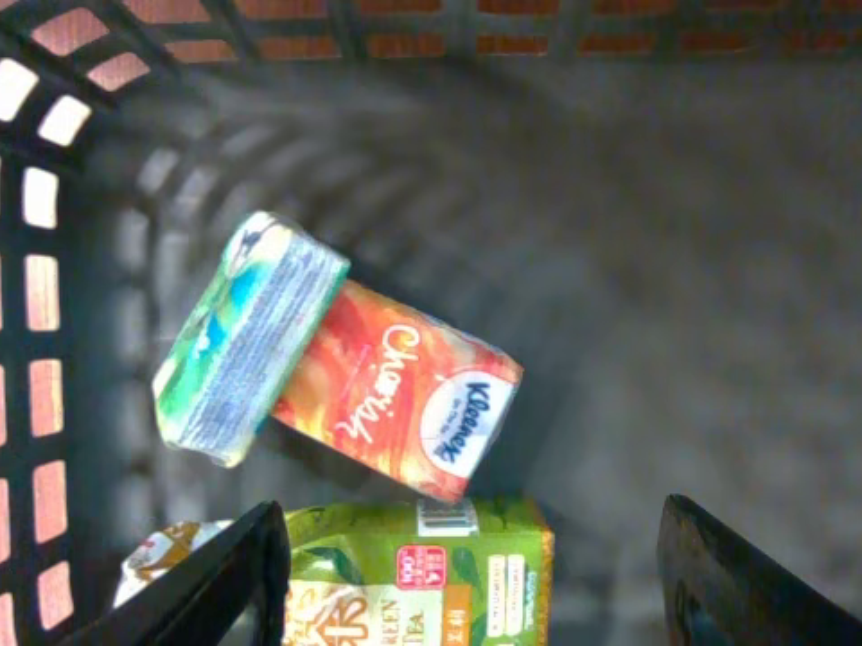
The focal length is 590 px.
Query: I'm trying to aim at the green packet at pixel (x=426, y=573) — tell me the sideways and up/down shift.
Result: left: 15 millimeters, down: 73 millimeters
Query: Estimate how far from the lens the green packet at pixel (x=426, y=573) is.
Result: 176 millimeters
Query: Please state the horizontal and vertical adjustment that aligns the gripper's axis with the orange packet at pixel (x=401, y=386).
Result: left: 25 millimeters, down: 33 millimeters
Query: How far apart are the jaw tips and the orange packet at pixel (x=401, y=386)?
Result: 104 millimeters
